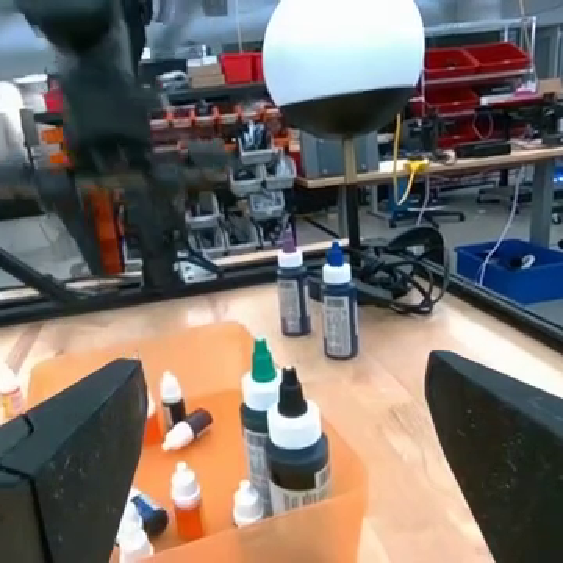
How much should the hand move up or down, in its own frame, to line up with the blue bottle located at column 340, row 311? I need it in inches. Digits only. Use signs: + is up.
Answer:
-5.7
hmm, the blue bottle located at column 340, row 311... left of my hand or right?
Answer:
right
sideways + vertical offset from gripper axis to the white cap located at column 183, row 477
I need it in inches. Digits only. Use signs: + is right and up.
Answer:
(-1.7, -6.2)
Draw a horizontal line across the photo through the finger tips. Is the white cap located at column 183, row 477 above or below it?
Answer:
below
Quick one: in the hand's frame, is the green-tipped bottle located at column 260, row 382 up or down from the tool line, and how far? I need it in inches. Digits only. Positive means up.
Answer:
-3.6
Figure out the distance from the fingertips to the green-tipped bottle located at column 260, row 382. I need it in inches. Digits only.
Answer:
6.7
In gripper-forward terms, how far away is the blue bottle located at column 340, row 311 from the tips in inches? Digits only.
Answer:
14.2
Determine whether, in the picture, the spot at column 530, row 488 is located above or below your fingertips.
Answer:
below
